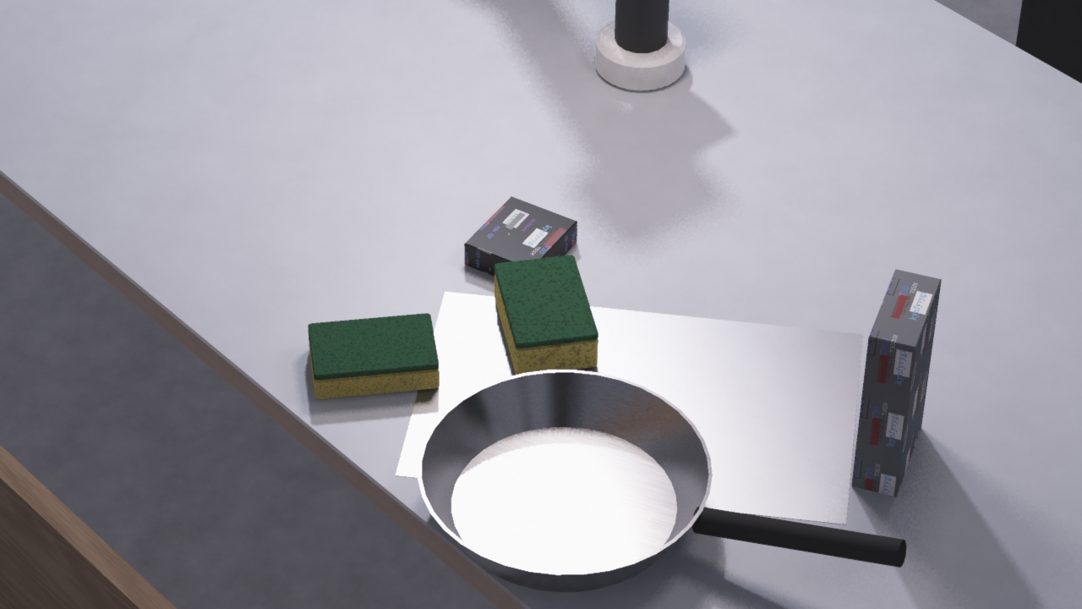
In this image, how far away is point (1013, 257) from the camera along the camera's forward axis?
2489 millimetres

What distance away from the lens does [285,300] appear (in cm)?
243.4

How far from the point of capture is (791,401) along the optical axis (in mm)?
2337

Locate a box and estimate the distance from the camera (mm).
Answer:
(519, 236), 2465 mm

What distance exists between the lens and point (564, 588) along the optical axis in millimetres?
2153

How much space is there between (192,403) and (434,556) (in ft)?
1.45

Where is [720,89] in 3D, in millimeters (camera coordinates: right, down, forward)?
(178, -213, 2685)

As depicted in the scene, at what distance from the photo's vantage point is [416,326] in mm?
2364

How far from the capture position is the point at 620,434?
229.4 cm

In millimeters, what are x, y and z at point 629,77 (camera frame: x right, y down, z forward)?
(87, -223, 2668)

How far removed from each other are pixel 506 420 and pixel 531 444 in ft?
0.10

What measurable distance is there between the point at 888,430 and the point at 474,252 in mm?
451

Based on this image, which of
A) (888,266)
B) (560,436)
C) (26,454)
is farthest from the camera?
(26,454)

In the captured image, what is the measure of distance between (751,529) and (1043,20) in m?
2.12

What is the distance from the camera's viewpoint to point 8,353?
376.1 centimetres

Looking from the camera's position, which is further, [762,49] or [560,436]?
[762,49]

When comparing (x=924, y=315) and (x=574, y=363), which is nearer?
(x=924, y=315)

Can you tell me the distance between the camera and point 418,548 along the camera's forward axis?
11.421 ft
